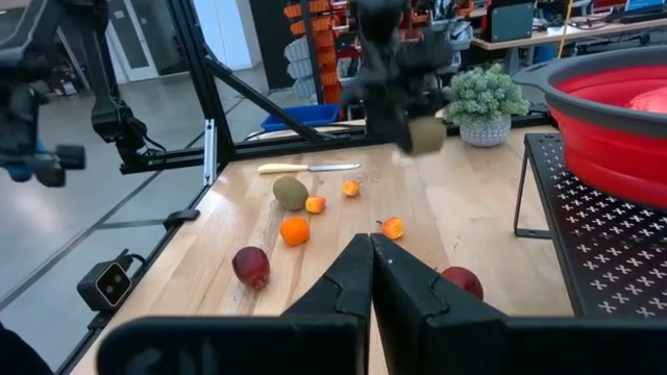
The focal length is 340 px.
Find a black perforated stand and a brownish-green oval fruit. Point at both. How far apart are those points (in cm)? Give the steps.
Black perforated stand: at (608, 233), depth ≈ 22.4 cm
Brownish-green oval fruit: at (290, 192), depth ≈ 55.6 cm
Gap across the image ≈ 25.9 cm
Depth gap = 55.6 - 22.4 = 33.2 cm
Total distance = √(gap across the image² + depth gap²) = √(25.9² + 33.2²) = 42.1 cm
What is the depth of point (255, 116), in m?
3.637
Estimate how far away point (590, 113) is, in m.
0.211
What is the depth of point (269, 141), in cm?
82.1
